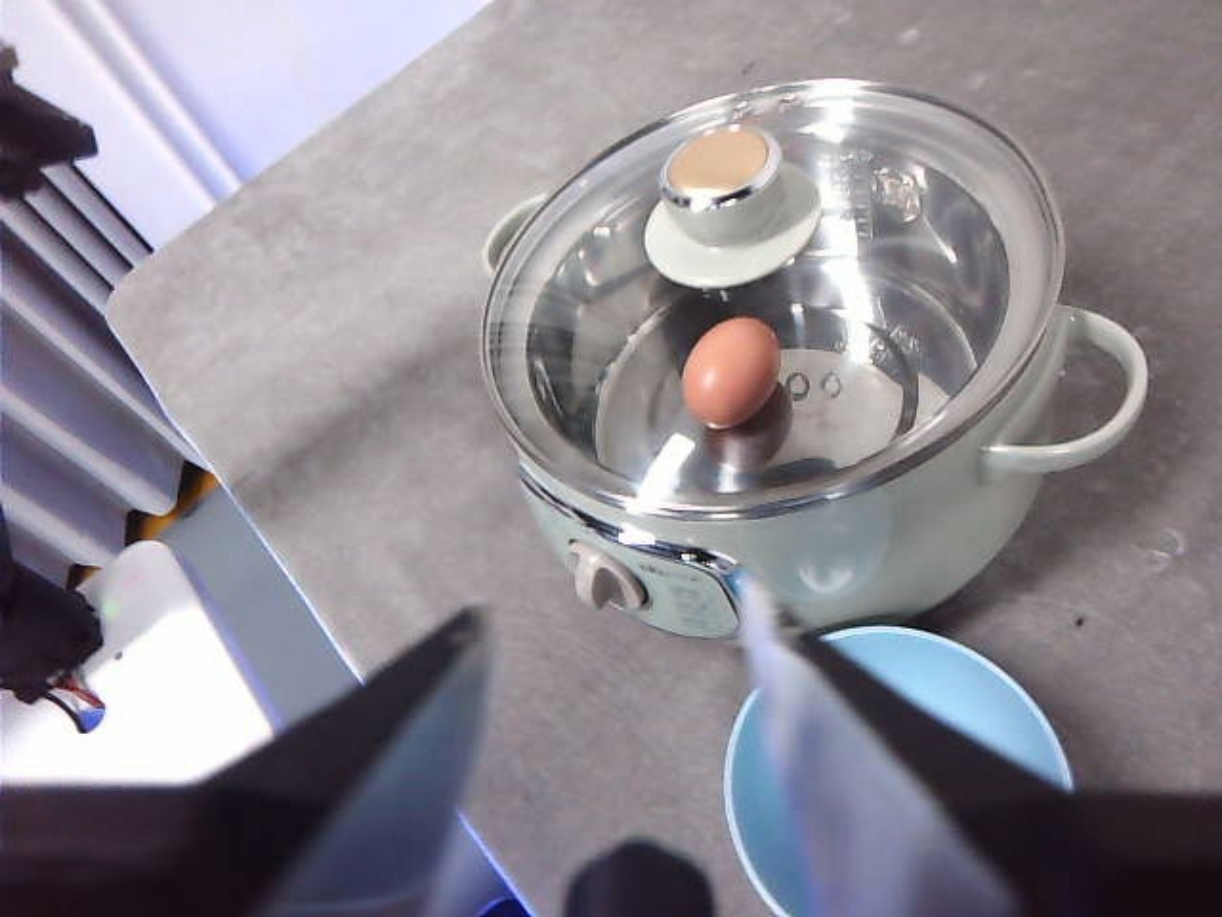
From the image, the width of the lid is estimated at 232mm.
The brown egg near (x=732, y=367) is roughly 42mm across.
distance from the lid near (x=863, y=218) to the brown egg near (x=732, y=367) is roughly 96mm
